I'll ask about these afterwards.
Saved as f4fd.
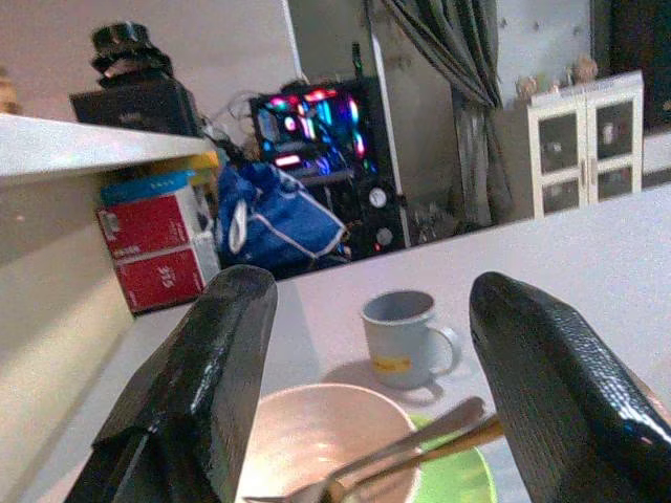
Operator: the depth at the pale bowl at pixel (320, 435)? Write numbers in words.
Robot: thirteen inches
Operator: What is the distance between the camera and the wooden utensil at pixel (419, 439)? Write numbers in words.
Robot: ten inches
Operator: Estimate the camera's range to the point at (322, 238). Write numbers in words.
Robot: thirty-seven inches
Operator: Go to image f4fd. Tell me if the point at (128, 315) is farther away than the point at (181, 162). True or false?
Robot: false
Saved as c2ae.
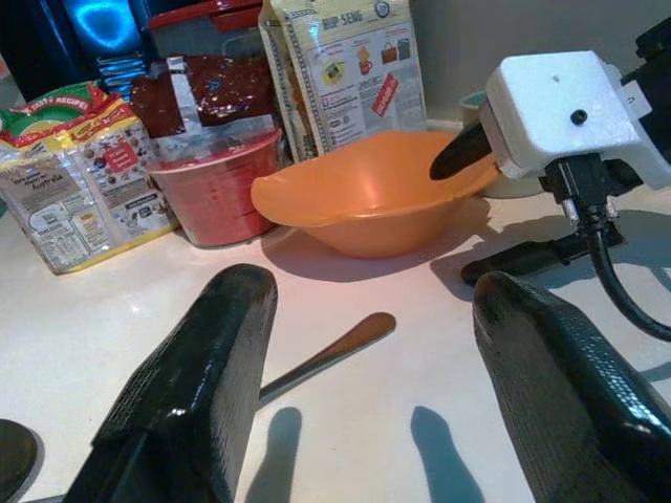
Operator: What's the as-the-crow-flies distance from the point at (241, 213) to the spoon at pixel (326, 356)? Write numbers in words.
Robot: eight inches
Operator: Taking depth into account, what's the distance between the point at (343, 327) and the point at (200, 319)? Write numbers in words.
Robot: seven inches
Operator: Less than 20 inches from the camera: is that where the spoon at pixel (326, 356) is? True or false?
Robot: true
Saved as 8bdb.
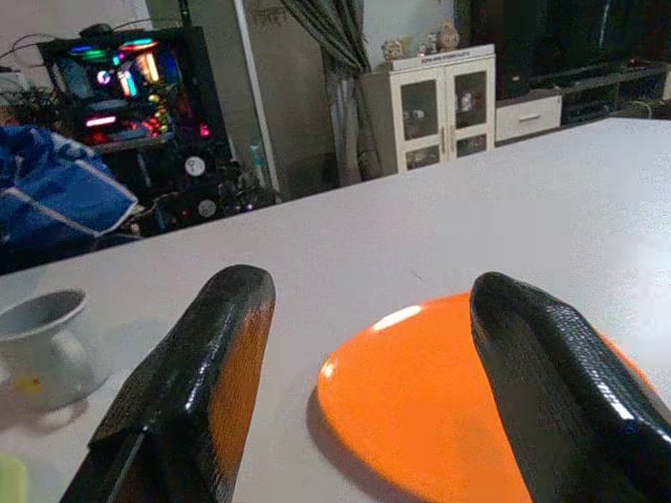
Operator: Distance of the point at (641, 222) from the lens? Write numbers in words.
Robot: nineteen inches
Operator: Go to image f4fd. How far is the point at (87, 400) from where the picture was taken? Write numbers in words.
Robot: twenty-one inches
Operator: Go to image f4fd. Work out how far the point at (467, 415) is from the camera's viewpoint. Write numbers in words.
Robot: ten inches
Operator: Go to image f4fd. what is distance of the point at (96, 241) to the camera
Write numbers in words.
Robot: thirty inches
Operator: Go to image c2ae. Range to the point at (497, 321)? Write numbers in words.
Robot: four inches
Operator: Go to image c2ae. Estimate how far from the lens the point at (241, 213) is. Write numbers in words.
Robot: fifteen inches
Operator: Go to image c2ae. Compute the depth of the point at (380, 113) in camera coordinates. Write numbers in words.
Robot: seventeen inches
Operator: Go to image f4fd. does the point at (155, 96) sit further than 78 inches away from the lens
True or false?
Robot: false
